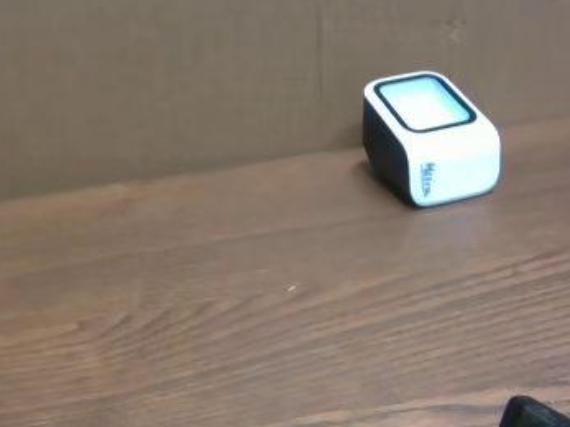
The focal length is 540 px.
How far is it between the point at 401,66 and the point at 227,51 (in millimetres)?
196

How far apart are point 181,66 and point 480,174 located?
0.32 m

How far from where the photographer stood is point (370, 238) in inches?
18.49

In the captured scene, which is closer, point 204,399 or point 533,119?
point 204,399

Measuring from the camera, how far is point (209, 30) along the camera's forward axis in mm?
572

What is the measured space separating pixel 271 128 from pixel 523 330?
0.36 meters

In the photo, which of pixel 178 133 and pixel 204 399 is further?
pixel 178 133

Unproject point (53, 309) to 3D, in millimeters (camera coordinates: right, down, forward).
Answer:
(-184, 76, 400)

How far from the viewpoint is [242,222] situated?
0.51 meters

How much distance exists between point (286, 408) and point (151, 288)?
0.537ft

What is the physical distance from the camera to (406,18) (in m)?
0.61

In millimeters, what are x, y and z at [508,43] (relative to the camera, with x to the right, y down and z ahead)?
(244, -188, 641)

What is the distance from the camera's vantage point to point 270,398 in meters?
0.32

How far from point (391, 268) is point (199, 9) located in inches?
13.26

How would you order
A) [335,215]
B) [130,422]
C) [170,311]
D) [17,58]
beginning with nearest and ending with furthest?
[130,422], [170,311], [335,215], [17,58]

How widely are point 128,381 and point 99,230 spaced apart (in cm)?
21.8

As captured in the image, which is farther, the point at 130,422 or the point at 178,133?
the point at 178,133

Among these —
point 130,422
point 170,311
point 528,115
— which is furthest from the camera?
point 528,115

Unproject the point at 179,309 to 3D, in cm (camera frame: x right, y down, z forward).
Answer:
(-8.0, 7.3, 39.4)

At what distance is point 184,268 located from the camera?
44.2 centimetres

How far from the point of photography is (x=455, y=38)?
62.6 centimetres

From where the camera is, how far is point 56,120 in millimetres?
586

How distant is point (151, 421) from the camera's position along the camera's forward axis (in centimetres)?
30.1
